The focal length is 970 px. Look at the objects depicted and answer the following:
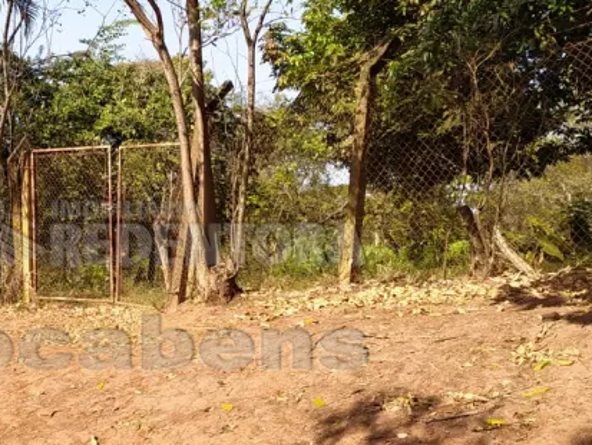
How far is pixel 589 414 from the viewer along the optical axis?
15.4ft

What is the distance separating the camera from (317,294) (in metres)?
7.83

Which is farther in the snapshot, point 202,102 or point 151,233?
point 151,233

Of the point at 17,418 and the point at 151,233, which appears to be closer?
the point at 17,418

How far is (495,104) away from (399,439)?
392 centimetres

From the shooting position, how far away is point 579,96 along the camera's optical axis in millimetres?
8115

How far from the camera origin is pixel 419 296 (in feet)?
24.2

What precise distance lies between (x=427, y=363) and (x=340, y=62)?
187 inches

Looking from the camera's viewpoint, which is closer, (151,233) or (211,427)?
(211,427)

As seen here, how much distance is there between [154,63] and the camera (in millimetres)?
16376

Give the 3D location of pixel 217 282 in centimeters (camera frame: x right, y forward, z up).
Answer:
(-66, 806, -50)

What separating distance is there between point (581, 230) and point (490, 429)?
3.37m

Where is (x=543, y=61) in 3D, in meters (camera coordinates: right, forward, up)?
(1.92, 8.12, 1.26)

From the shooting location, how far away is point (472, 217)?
7828 millimetres

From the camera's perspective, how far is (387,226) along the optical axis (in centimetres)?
839

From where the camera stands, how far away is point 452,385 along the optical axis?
5.31 metres

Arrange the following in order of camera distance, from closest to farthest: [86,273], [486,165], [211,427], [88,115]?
1. [211,427]
2. [486,165]
3. [86,273]
4. [88,115]

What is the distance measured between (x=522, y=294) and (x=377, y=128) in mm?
2402

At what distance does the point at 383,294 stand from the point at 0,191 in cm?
606

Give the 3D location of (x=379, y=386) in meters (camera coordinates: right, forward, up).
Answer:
(0.45, 5.44, -0.91)

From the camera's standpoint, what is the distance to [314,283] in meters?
8.28

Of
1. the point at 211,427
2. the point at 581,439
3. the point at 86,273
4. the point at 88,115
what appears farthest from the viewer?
the point at 88,115

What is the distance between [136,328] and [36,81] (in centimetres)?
799
